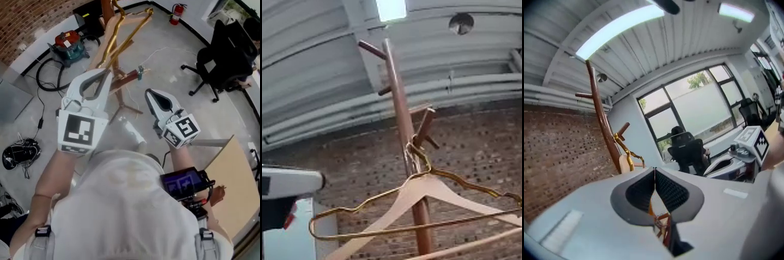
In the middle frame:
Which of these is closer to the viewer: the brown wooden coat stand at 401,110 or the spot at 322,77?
The brown wooden coat stand at 401,110, it seems.

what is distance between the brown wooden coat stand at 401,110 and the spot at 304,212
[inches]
Roughly 50.0 inches in a straight line.

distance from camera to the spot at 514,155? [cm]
It's about 184.9 centimetres away.

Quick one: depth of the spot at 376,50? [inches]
I'd estimate 21.6 inches.

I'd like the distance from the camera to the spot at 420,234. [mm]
The depth is 281 millimetres.

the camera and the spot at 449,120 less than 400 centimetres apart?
yes

